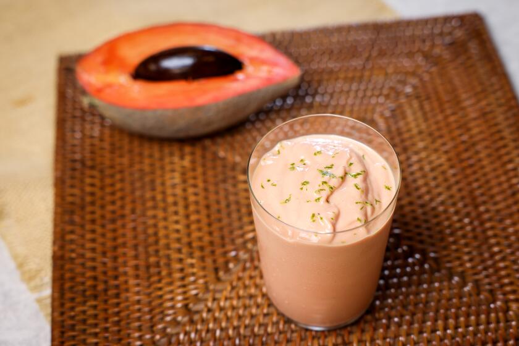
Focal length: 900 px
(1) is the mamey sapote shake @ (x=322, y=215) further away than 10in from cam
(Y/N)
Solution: Y
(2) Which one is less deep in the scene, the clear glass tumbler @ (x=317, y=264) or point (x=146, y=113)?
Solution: The clear glass tumbler @ (x=317, y=264) is the nearer one.
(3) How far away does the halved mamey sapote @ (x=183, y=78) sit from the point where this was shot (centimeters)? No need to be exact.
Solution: Close to 61cm.
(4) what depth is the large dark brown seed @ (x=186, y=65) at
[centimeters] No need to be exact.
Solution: That's 62cm.
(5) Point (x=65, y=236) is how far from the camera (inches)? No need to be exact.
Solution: Roughly 23in.
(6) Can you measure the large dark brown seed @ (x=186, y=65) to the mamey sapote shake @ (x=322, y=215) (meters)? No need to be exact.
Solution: 0.20m or so.
